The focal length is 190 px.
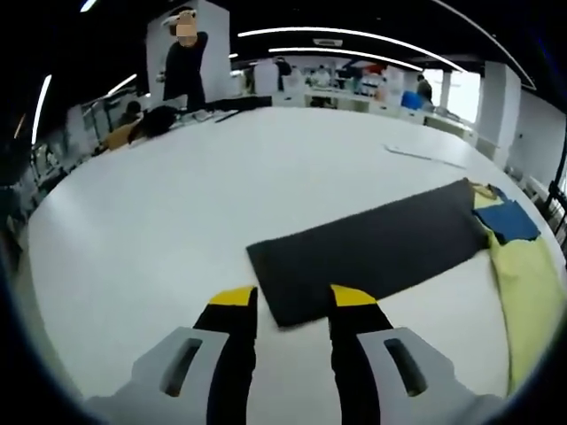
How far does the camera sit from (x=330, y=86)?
15.177ft

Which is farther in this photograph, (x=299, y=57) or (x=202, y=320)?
(x=299, y=57)

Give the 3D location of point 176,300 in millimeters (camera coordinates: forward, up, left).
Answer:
(129, -81, 101)

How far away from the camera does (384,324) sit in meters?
0.06

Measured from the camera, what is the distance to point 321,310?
0.13 m

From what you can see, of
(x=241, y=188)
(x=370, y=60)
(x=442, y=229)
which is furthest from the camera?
(x=370, y=60)

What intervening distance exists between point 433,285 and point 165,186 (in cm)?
42.9

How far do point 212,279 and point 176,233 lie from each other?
89 mm

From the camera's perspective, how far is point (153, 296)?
12.7 centimetres

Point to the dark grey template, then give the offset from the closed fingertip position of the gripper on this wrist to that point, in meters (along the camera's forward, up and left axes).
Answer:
(372, 248), offset (0.050, 0.011, -0.084)

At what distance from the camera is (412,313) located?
11.6cm

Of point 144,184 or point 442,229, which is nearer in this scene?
point 442,229

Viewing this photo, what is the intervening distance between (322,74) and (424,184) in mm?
5780

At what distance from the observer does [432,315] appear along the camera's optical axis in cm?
10.9

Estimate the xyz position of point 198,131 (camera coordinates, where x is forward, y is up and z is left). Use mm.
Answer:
(610, 295, 351)

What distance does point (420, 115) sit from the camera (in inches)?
68.44

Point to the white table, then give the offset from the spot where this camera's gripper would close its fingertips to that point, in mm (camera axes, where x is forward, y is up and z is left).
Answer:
(177, 230), offset (77, 24, 138)

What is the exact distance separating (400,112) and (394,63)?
421.6cm

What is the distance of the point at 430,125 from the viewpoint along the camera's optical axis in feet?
7.52
